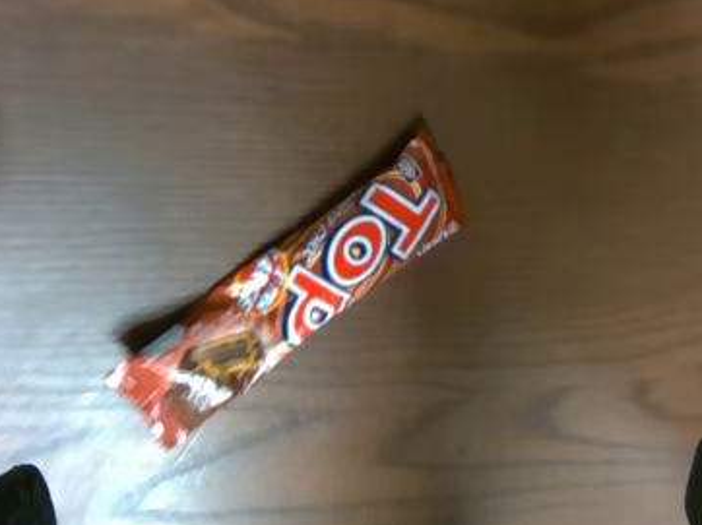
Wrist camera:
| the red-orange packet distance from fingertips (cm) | 18.6 |
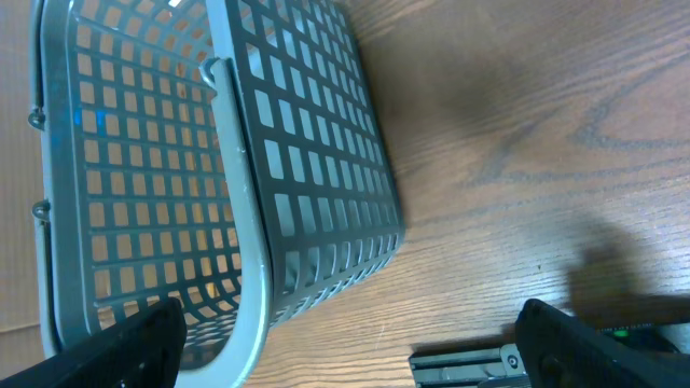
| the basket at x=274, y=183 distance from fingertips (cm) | 11.2 |
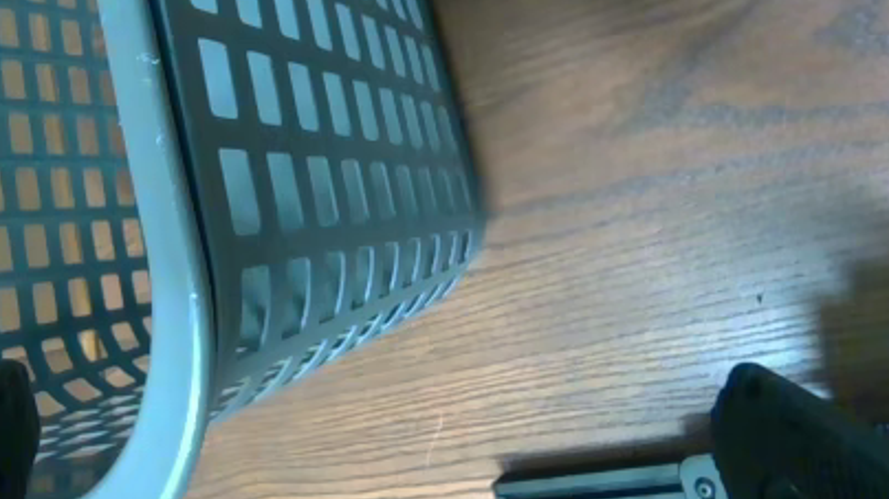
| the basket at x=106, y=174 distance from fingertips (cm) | 36.2 |
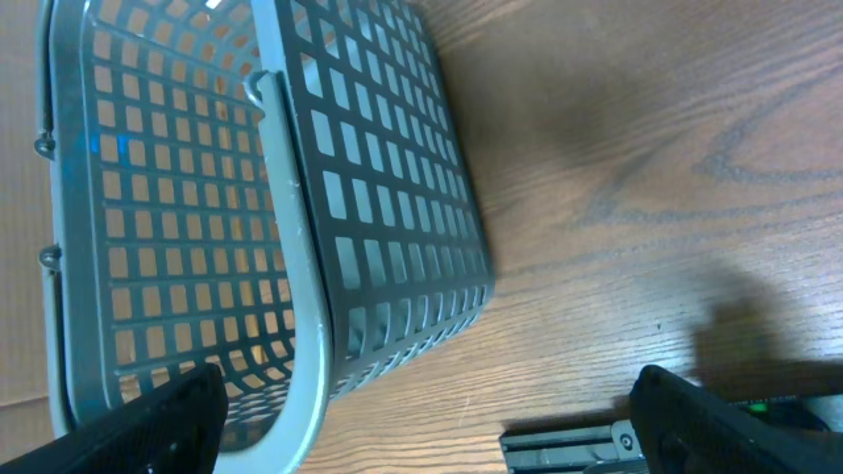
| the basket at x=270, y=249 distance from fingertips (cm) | 42.5 |
